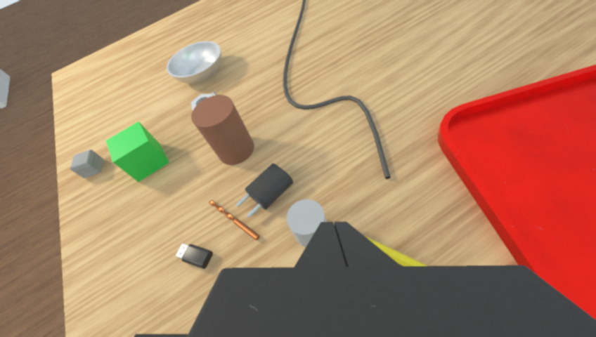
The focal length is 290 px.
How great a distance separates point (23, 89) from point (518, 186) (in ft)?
9.01

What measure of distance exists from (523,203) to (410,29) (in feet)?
0.96

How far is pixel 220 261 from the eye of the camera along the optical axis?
0.906 feet

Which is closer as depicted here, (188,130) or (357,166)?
(357,166)

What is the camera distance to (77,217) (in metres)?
0.34

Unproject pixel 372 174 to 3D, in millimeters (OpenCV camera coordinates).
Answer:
(78, 6, 296)

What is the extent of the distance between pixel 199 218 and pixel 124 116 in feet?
0.82

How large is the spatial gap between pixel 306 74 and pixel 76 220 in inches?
13.73

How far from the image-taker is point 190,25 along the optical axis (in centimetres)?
56.8

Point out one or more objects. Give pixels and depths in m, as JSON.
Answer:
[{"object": "cube", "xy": [86, 163], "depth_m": 0.361}, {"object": "cylinder", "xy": [305, 220], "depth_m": 0.244}, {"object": "block", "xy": [136, 152], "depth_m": 0.330}, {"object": "plug", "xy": [195, 255], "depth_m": 0.274}, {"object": "charger", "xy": [267, 187], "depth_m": 0.288}]

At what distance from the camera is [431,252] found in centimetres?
24.2

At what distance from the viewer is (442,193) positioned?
0.27 metres

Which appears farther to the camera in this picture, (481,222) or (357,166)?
(357,166)

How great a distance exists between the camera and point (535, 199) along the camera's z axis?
9.68 inches

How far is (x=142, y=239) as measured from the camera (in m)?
0.31

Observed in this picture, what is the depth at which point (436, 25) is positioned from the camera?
1.350ft

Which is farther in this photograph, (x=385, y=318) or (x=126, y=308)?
(x=126, y=308)

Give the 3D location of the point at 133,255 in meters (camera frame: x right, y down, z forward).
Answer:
(-0.172, 0.092, 0.299)
